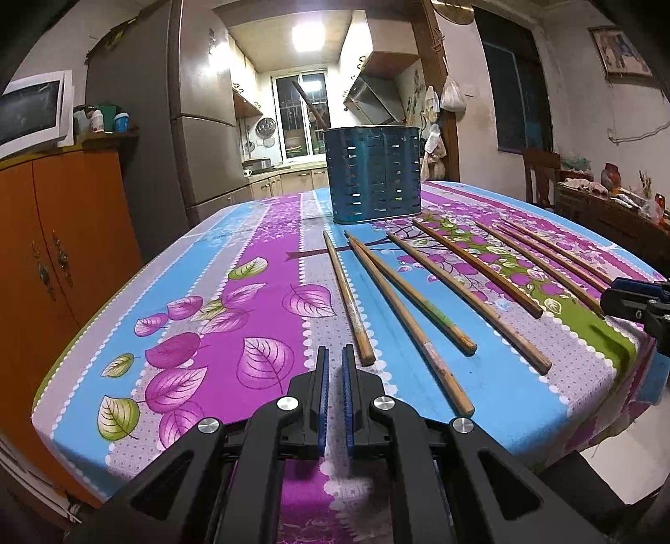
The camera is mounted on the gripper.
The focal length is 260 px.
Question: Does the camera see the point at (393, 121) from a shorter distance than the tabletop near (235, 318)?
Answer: nope

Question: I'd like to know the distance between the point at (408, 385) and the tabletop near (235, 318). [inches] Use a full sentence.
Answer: distance from the point at (408, 385) to the tabletop near (235, 318) is roughly 5.2 in

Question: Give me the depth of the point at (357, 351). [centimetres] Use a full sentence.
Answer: The camera is separated from the point at (357, 351) by 14.1 cm.

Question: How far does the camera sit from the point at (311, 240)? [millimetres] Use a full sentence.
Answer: The camera sees the point at (311, 240) at a depth of 318 mm.

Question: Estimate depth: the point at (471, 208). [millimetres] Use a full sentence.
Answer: The camera is separated from the point at (471, 208) by 410 mm.

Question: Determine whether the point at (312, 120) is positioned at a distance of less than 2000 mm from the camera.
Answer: nope

